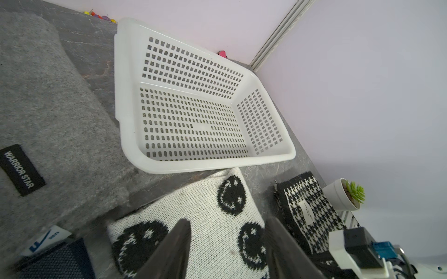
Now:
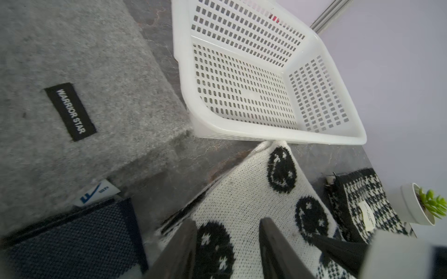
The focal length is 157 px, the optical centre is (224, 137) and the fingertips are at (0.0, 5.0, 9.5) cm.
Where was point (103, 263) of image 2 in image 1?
out of view
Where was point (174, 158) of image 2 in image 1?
[124, 195]
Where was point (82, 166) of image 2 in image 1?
[31, 217]
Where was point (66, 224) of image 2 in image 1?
[15, 274]
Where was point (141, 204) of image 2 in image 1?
[95, 241]
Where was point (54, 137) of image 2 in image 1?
[2, 196]
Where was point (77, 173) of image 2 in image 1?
[26, 224]
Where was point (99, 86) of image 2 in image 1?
[48, 143]
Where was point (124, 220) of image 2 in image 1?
[75, 259]
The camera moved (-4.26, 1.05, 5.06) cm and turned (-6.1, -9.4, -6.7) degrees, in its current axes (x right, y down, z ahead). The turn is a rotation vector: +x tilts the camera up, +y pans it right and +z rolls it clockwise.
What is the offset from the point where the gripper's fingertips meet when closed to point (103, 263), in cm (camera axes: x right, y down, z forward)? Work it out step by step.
In image 1: out of view, so can't triangulate
Depth by eye: about 11.6 cm
Right of the camera: about -9.0 cm
Down from the camera: about 8.8 cm
From the fingertips = (right, down, depth) - fingertips = (-9.0, 8.8, 11.6) - (0.0, 5.0, 9.5) = (-9.0, 3.8, 2.1) cm
Between the fingers? no
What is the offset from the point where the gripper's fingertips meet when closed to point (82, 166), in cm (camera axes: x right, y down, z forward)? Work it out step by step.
In image 1: (31, 217)
Lens distortion: small
Corrected for the turn = (31, 217) rotated by (6.1, 9.4, 6.7) degrees = (85, 169)
Shift in x = 85 - 82 = 3 px, too small to triangulate
Depth by eye: about 12.6 cm
Right of the camera = (x - centre x) * depth / focal length = (82 - 224) * 12.6 / 157 = -11.4 cm
Down from the camera = (y - centre y) * depth / focal length = (166 - 137) * 12.6 / 157 = 2.3 cm
From the fingertips = (right, down, depth) - fingertips = (-11.4, 2.3, 12.6) - (0.0, 5.0, 9.5) = (-11.4, -2.7, 3.1) cm
Between the fingers? no
